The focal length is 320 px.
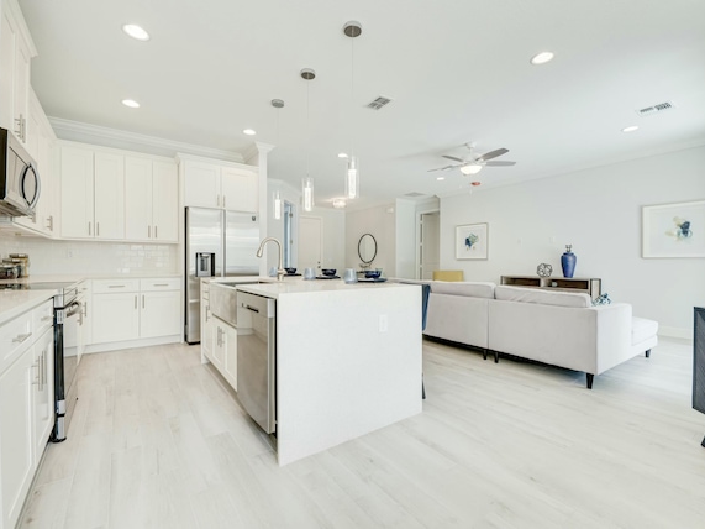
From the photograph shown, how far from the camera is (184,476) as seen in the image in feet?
5.36

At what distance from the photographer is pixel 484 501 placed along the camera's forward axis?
1481 millimetres

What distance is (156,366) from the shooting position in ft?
10.9

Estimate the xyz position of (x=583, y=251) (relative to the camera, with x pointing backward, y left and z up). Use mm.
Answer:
(-5490, -3884, 222)

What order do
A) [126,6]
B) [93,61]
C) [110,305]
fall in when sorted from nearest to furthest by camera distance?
1. [126,6]
2. [93,61]
3. [110,305]

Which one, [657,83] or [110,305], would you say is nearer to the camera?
[657,83]

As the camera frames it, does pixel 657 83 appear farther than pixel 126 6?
Yes

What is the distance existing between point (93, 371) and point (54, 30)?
9.47ft

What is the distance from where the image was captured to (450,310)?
3896mm

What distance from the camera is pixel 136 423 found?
216 centimetres

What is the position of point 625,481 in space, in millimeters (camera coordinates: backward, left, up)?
(-1628, -1358, -1079)

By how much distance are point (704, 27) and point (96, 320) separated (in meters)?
6.01

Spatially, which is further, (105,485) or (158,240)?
(158,240)

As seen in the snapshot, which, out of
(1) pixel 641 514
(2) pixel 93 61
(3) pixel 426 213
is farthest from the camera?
(3) pixel 426 213

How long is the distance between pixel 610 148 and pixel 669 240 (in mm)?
1538

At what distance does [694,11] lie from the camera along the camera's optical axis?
213cm

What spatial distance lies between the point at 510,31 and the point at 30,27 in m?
3.42

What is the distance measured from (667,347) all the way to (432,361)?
10.2ft

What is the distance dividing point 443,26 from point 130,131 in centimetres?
397

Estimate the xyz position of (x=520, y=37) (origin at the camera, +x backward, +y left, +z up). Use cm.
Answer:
(-236, -122, 165)

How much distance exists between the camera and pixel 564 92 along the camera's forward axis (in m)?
3.13

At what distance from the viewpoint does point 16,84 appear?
2.07m

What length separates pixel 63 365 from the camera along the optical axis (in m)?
1.95
